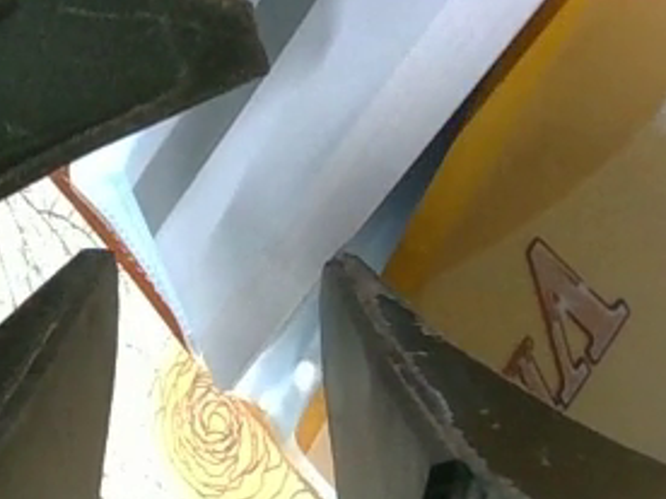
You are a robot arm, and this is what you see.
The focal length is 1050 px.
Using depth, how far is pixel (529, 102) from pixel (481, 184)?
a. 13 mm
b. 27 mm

a.

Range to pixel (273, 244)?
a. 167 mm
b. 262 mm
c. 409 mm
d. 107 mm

a.

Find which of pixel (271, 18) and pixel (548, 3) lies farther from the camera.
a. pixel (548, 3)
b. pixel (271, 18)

b.

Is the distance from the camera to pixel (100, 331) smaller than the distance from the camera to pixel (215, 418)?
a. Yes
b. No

a.

